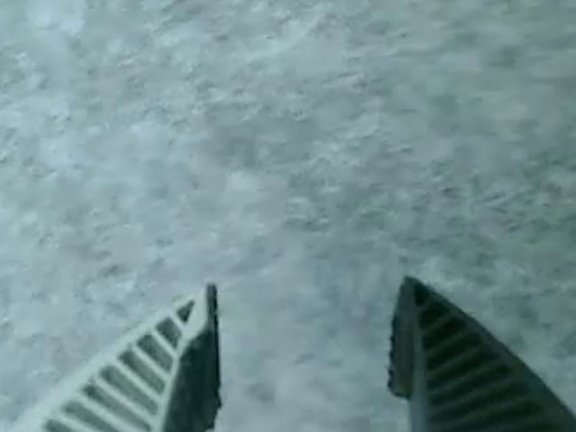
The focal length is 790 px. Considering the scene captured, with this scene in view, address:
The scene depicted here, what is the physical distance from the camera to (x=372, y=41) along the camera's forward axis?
153mm

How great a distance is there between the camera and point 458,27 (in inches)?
5.97

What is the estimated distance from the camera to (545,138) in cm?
15.2

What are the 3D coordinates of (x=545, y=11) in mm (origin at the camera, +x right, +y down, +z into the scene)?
(49, -39, 150)

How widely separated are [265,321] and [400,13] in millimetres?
66

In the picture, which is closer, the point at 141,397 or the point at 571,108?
the point at 141,397

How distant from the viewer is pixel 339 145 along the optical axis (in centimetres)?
15.6

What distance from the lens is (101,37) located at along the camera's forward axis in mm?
157

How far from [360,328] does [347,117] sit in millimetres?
42

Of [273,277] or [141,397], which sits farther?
[273,277]

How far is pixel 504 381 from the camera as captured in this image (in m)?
0.106

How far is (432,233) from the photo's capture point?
0.156 metres

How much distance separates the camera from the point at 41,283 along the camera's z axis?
0.164 metres

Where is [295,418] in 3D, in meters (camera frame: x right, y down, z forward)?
(0.001, 0.041, 0.162)

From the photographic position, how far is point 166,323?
0.395ft

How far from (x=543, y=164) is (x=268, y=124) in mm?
54

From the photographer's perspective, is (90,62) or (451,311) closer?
(451,311)

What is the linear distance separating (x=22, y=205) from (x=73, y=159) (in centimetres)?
1.4

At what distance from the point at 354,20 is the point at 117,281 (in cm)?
7.1

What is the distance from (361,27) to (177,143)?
0.141 feet

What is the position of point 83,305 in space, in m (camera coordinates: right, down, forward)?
(-0.042, 0.018, 0.163)
